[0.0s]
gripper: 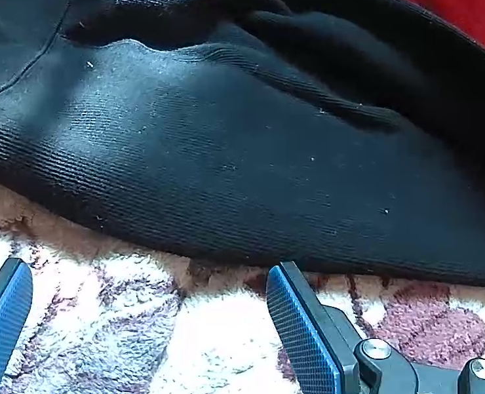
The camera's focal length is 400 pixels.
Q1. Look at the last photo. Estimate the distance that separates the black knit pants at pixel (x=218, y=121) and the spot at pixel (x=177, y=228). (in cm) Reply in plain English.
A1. Estimated: 6.8 cm.

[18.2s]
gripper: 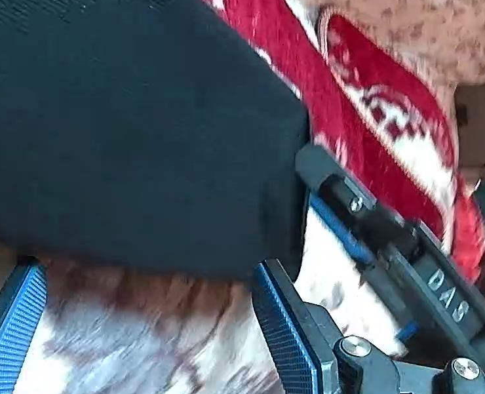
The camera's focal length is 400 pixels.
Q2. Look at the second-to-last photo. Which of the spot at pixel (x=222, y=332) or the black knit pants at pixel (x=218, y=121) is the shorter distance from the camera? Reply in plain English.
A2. The spot at pixel (x=222, y=332) is closer to the camera.

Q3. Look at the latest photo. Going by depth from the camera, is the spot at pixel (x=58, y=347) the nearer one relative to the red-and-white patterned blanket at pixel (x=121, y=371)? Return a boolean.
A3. True

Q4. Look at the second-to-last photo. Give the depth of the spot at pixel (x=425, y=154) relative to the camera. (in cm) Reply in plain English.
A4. 26.1 cm, roughly.

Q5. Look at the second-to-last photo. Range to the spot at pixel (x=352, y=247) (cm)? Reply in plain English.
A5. Maybe 20.2 cm.

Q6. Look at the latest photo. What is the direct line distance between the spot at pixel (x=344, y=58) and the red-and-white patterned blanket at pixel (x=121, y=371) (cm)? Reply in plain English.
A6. Roughly 48.5 cm in a straight line.

